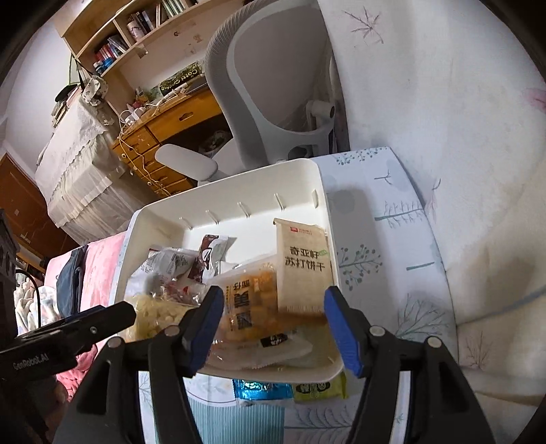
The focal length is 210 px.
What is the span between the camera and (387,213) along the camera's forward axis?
0.900ft

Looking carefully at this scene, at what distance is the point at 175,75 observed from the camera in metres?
0.981

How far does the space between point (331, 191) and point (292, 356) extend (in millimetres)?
251

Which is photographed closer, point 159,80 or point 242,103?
point 242,103

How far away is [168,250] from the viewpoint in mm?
298

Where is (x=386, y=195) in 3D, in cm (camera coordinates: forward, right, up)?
(28.9, 17.7, 6.2)

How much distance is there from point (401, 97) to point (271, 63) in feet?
0.747

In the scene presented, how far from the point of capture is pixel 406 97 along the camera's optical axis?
20.7cm

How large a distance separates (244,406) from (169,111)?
46.22 inches

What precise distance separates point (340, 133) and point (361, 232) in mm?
359

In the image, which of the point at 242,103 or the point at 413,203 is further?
the point at 242,103

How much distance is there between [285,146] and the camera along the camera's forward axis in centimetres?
45.7

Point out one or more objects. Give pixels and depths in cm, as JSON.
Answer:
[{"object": "blue packet", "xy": [263, 389], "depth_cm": 19.3}, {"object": "green packet", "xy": [317, 388], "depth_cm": 18.3}, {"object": "tan cracker packet", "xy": [302, 270], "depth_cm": 20.7}]

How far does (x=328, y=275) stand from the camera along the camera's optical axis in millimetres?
212

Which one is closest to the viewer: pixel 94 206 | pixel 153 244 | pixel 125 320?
pixel 125 320

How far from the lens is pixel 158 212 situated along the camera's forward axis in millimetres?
339

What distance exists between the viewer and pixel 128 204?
1270 millimetres

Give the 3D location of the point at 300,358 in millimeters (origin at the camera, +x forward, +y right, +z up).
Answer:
(165, 24, -113)
